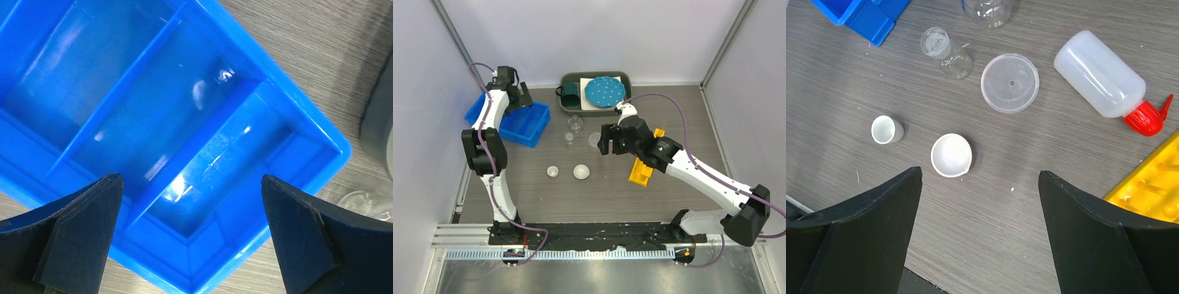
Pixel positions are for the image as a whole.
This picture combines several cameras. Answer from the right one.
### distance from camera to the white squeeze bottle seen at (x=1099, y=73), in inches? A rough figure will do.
11 inches

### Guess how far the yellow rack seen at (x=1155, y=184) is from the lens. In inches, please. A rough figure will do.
11 inches

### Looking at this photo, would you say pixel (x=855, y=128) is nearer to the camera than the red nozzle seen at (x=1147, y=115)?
no

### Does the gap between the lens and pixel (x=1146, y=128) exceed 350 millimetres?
no

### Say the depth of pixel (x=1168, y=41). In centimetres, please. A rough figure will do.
31 centimetres

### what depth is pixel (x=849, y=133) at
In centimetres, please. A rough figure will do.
44 centimetres

